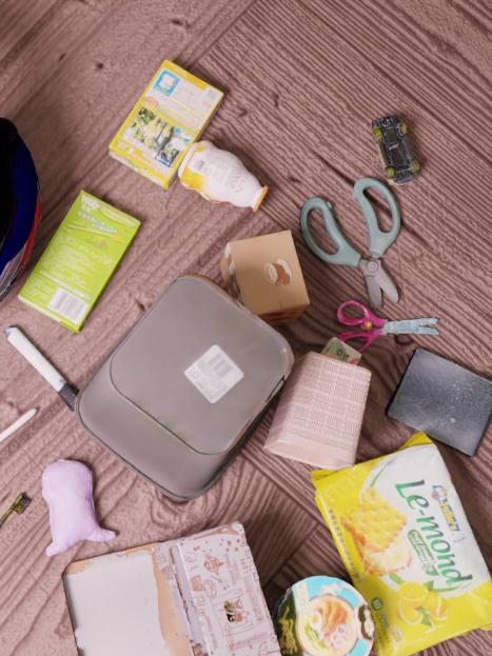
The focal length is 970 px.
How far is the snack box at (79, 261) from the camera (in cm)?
117.7
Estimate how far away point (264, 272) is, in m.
1.11
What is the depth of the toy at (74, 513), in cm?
112.5
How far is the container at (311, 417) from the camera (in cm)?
108.4
